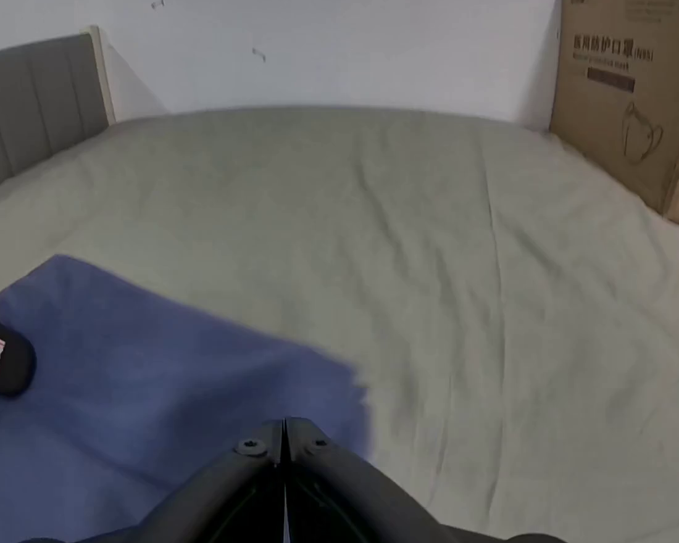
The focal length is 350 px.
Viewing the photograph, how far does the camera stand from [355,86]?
37.21 inches

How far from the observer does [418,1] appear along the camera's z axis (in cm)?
78.0

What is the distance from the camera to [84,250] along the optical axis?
0.31m

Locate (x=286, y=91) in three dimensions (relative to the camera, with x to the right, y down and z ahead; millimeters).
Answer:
(-147, -546, 967)

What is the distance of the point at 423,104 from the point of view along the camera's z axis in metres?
0.96

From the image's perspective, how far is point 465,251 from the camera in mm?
328

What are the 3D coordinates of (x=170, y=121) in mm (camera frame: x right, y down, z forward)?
(-481, -444, 882)

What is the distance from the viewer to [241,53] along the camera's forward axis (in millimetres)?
900

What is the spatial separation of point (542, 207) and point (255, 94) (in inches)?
35.09

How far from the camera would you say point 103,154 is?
628 millimetres

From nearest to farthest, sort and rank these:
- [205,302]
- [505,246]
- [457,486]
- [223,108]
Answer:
[457,486]
[205,302]
[505,246]
[223,108]

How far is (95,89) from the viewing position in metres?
0.87

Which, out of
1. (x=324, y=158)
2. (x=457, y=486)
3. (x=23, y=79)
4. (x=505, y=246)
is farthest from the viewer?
(x=23, y=79)

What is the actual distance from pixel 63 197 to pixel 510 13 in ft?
3.88

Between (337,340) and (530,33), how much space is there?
109.0cm

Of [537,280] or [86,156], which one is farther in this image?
[86,156]

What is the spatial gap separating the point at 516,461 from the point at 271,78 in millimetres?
1082

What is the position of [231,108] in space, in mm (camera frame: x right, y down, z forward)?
(-326, -511, 983)

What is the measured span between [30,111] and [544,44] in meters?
1.48

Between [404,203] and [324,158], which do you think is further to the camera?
[324,158]

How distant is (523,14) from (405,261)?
986 mm

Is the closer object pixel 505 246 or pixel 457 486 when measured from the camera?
pixel 457 486

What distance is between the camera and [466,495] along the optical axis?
0.15 metres
